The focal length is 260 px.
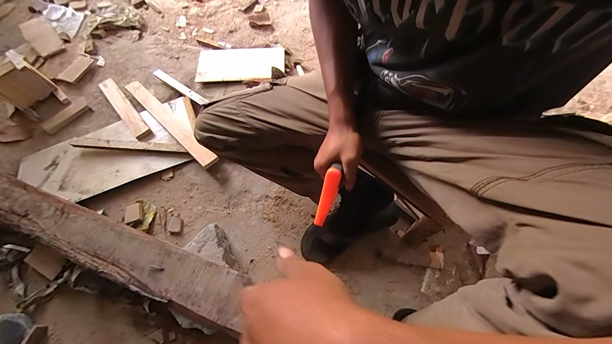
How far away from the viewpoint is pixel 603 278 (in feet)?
0.468

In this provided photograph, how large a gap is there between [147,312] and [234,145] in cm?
44.7

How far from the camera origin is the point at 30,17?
48.95 inches

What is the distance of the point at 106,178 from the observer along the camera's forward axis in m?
0.795

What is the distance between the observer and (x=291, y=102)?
1.751 ft

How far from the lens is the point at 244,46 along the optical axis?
44.63 inches

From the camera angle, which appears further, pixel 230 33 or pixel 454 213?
pixel 230 33

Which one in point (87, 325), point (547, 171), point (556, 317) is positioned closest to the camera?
point (556, 317)

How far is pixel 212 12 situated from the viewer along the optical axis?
1.259m

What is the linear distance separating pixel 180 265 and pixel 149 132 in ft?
1.623

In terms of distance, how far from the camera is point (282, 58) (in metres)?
1.055

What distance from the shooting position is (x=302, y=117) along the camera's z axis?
51.4 cm

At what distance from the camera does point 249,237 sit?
2.339 ft

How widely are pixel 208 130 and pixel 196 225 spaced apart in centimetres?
30.7

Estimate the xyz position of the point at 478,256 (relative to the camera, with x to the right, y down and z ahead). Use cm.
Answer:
(43.8, 21.4, 65.3)

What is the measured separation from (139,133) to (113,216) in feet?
0.898

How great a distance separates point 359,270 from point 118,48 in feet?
4.294

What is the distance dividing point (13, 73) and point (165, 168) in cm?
62.6

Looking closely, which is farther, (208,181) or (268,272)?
(208,181)

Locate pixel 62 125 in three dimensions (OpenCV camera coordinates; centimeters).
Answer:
(-86.7, -16.4, 91.6)

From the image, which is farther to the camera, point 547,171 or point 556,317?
point 547,171

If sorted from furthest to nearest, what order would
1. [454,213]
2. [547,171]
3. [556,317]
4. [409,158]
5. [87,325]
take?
[87,325] → [409,158] → [454,213] → [547,171] → [556,317]

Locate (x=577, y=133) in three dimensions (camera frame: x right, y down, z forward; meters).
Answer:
(0.239, -0.034, 0.227)
